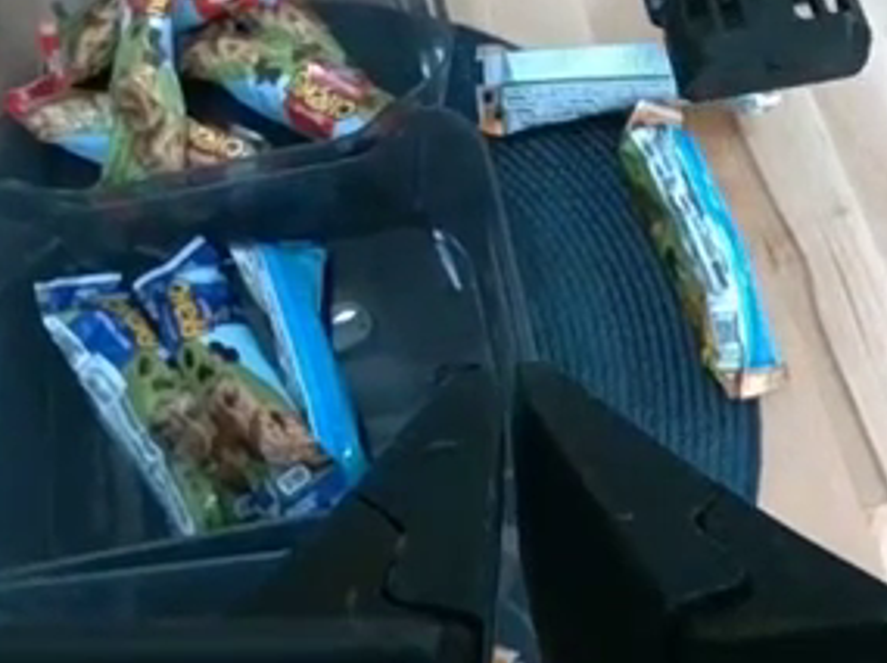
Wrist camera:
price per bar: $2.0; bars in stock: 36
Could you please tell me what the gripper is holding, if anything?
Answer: Nothing that can be seen
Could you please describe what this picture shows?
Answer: A black gripper is positioned above clear bins holding wrapped snack bars in red and blue packaging, with more wrapped bars lying on a dark woven mat beside them.
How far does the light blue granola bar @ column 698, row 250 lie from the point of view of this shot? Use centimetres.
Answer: 39 cm.
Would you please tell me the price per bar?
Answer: The price per bar is $2.0.
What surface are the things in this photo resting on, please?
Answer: A dark woven placemat on a wooden surface
